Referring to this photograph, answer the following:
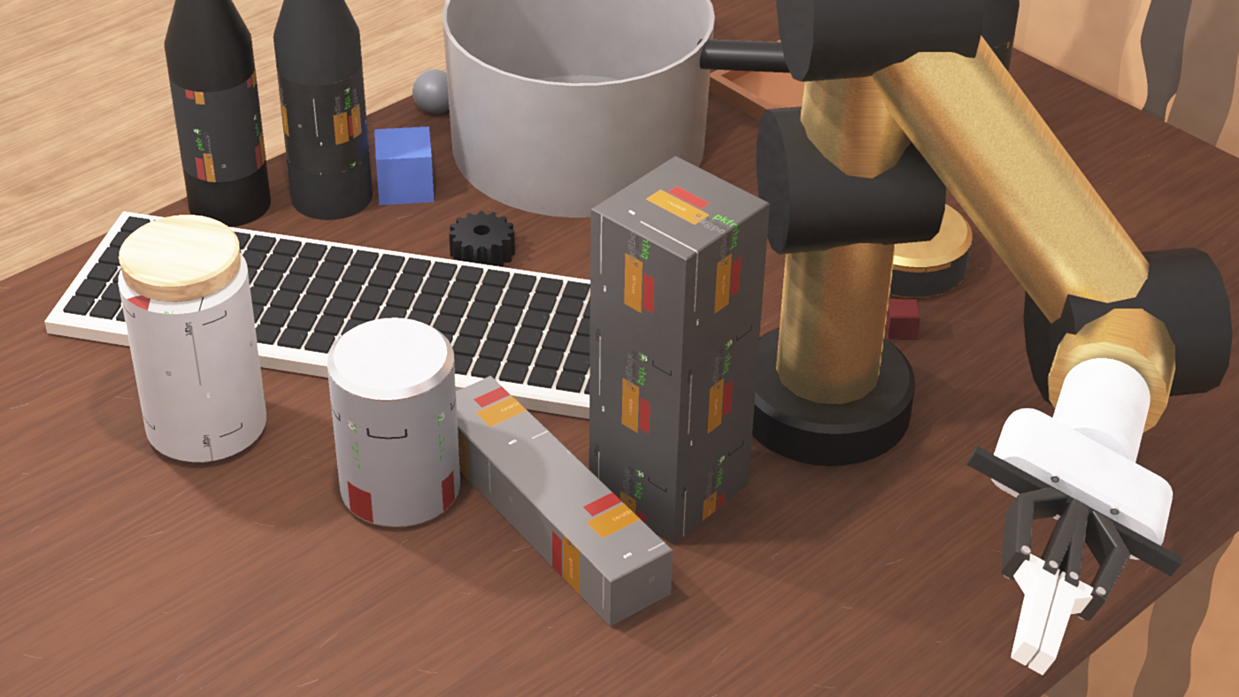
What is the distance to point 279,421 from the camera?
1276 mm

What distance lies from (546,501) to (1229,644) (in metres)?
0.908

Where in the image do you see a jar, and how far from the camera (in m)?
[192,338], 1.175 m

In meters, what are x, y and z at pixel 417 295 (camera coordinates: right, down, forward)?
(-0.138, -0.036, 1.357)

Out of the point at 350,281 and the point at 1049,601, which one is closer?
the point at 1049,601

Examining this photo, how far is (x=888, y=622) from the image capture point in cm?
114.9

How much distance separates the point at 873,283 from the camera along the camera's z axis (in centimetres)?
119.0

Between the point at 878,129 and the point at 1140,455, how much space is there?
0.310 metres

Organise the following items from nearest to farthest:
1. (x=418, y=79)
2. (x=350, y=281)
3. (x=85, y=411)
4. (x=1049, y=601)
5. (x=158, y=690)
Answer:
(x=1049, y=601)
(x=158, y=690)
(x=85, y=411)
(x=350, y=281)
(x=418, y=79)

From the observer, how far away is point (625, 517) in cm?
115.9

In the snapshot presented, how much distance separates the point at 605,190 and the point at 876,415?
309 mm

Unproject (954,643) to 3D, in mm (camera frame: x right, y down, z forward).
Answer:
(192, 169, 1137)

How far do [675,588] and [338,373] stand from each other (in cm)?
23.4

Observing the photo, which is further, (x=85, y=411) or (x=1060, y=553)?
(x=85, y=411)

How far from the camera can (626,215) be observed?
108.8cm

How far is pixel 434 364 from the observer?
1151 mm

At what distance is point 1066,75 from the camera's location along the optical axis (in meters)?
1.617

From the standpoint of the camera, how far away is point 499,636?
3.728 feet
